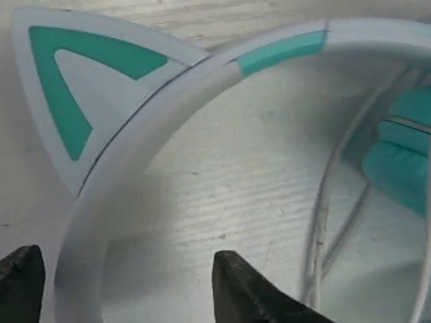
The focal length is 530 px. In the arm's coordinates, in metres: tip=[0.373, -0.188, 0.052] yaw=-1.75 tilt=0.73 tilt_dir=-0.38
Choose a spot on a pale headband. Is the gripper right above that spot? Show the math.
Pale headband: pixel (77, 319)
Going straight down, the gripper lands at: (113, 234)
Error right in the image ≈ -0.013 m
Error up in the image ≈ -0.026 m
Image right, in the arm's axes = (cos(yaw), sin(yaw)) = (cos(-1.75), sin(-1.75)) = (-0.178, -0.984)
Image up, in the arm's axes = (-sin(yaw), cos(yaw)) = (0.984, -0.178)
Move = error right × image right + error up × image up = -0.013 × (-0.178, -0.984) + (-0.026) × (0.984, -0.178) = (-0.023, 0.017) m
Target = tip + move = (0.373, -0.188) + (-0.023, 0.017) = (0.350, -0.171) m
Distance to move = √((-0.023)² + 0.017²) = 0.029 m
Lined up (within 0.02 m)? 0.029 ≥ 0.02, so no
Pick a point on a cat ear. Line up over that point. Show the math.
Cat ear: pixel (77, 78)
Going straight down, the gripper lands at: (113, 234)
Error right in the image ≈ -0.012 m
Error up in the image ≈ 0.051 m
Image right, in the arm's axes = (cos(yaw), sin(yaw)) = (cos(-1.75), sin(-1.75)) = (-0.178, -0.984)
Image up, in the arm's axes = (-sin(yaw), cos(yaw)) = (0.984, -0.178)
Move = error right × image right + error up × image up = -0.012 × (-0.178, -0.984) + 0.051 × (0.984, -0.178) = (0.052, 0.003) m
Target = tip + move = (0.373, -0.188) + (0.052, 0.003) = (0.425, -0.185) m
Distance to move = √(0.052² + 0.003²) = 0.052 m
Lined up already (within 0.02 m)? 0.052 ≥ 0.02, so no
